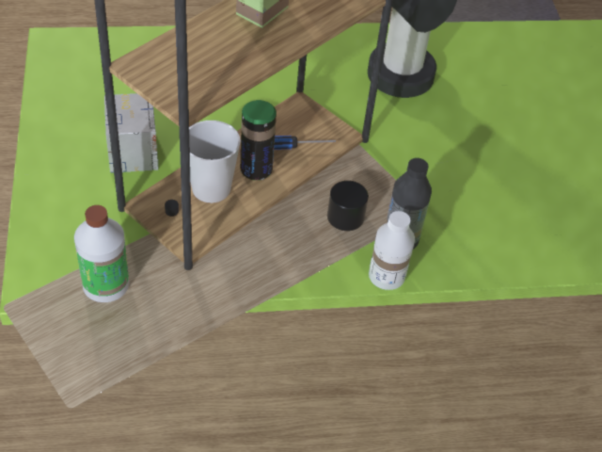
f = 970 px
Tell me the distance from the viewpoint to the can at <258, 139>. Use m.
1.49
Camera distance of the cylinder at <347, 205> in m?
1.49
Of the spot at <90, 48> and the bottle at <392, 252>, is the latter farther from the camera? (yes/no)
no
Is the distance from the camera to the spot at <300, 382> greater than the distance to the spot at <27, 199>? (yes/no)
yes
Guess how far the spot at <180, 192> is from the lens. Use m.
1.54
